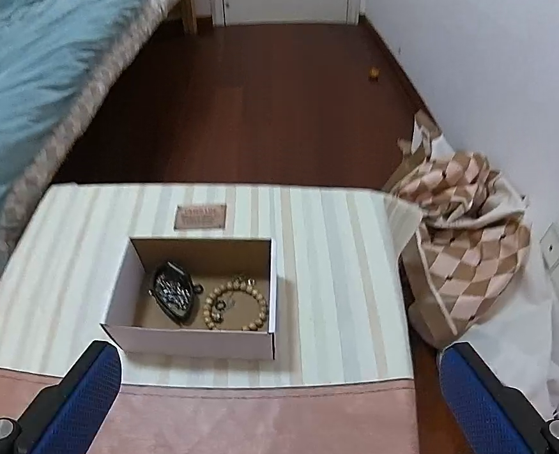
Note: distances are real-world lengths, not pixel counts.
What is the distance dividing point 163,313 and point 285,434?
20.5 centimetres

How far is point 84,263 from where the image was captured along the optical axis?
508 millimetres

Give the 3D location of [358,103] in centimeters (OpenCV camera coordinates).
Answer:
(34.1, -53.4, 162.0)

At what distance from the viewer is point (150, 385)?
395 mm

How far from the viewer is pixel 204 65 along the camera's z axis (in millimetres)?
1876

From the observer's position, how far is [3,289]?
0.472 m

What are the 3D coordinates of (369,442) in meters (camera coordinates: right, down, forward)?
(0.093, 0.221, 0.355)

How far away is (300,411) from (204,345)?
0.402 ft

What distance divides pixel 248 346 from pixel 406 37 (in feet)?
5.452

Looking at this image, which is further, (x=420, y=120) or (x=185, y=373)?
(x=420, y=120)

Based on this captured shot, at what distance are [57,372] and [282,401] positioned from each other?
0.891ft

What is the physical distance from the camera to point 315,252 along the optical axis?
0.522 m

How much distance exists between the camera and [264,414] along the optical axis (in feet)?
1.241

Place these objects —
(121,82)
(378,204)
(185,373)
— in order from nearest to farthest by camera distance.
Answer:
(185,373), (378,204), (121,82)

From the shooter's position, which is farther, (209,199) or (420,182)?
(420,182)

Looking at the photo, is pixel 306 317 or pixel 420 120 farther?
pixel 420 120

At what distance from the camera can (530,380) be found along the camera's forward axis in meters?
0.592

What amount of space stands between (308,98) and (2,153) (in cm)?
131.7

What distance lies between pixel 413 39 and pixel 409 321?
1.234 m

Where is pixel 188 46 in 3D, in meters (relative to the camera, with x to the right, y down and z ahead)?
(-0.527, -1.048, 2.073)

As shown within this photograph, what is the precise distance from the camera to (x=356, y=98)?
64.79 inches

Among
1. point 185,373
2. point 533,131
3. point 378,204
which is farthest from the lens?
point 533,131

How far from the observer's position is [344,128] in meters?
1.491
